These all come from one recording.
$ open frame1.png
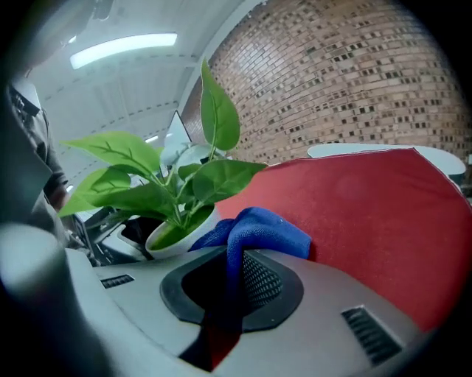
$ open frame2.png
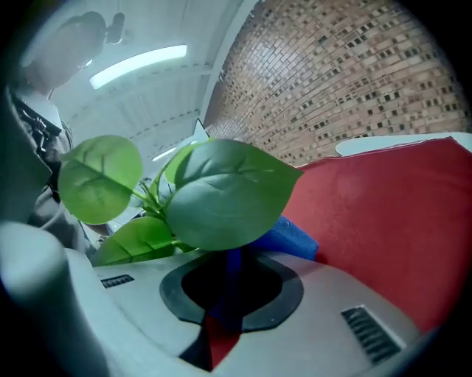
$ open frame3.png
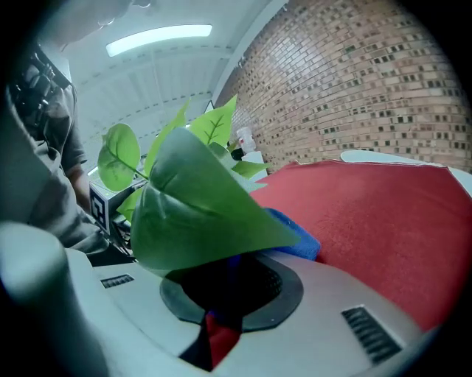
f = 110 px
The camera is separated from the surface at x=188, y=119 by 4.42 m.
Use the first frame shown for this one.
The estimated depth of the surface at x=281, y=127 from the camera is 1.32 m.
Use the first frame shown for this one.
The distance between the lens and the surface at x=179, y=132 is 1.61 m.
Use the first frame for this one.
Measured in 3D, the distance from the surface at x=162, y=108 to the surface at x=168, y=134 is 2.01 m.
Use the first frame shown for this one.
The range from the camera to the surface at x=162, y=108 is 2.71 m.
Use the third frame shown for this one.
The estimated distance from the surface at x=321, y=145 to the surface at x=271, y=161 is 1.06 m.
